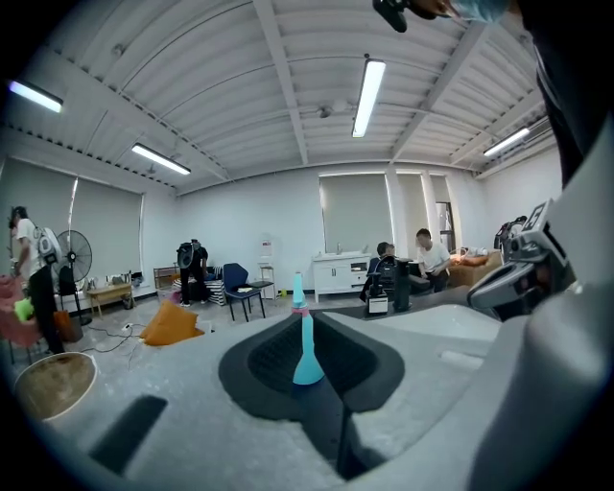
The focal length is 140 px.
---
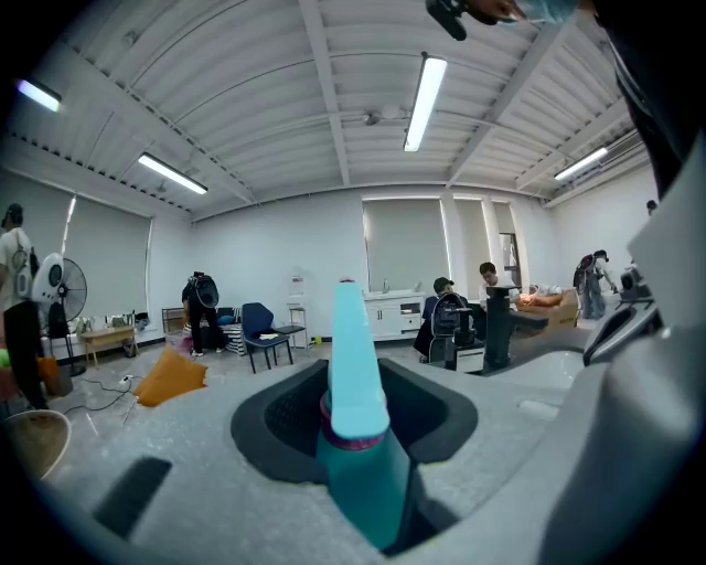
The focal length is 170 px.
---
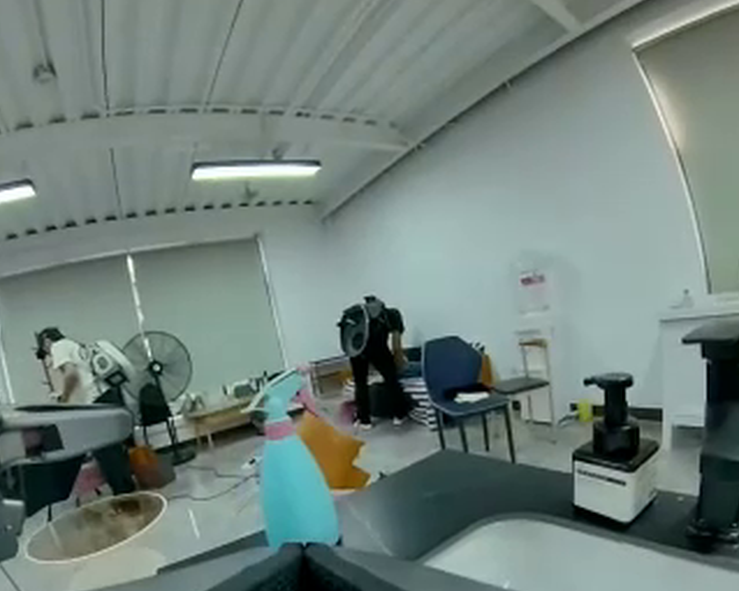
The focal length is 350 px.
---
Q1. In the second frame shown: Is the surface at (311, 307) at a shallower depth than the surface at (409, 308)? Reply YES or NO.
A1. NO.

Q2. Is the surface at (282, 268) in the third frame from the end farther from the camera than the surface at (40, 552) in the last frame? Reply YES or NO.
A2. YES.

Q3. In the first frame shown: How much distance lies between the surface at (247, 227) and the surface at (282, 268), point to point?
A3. 123 centimetres.

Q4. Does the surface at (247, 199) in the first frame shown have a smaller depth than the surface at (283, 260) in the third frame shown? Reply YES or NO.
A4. YES.

